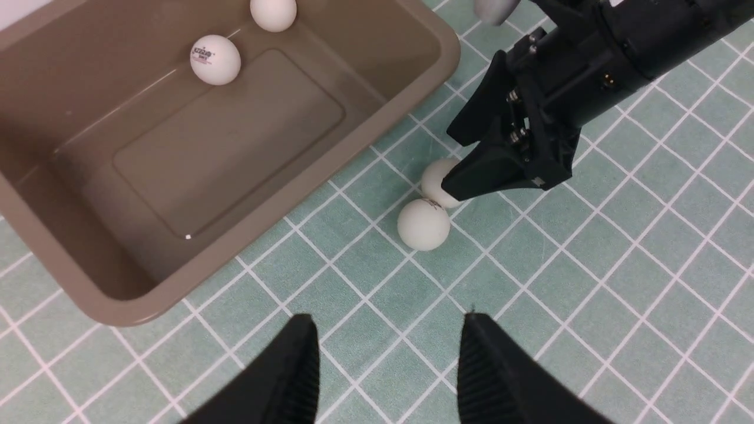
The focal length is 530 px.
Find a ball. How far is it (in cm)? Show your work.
Position in the image: (422, 217)
Edge pixels: (404, 206), (441, 243)
Span in pixels = sqrt((441 - 404)^2 + (243 - 206)^2) = 52 px
Actual span: about 3.8 cm
Distance from the camera = focal length * actual span / span in pixels = 530 * 3.8 / 52 = 38.7 cm
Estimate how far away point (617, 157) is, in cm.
46.0
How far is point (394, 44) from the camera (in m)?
0.412
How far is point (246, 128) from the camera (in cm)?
43.7
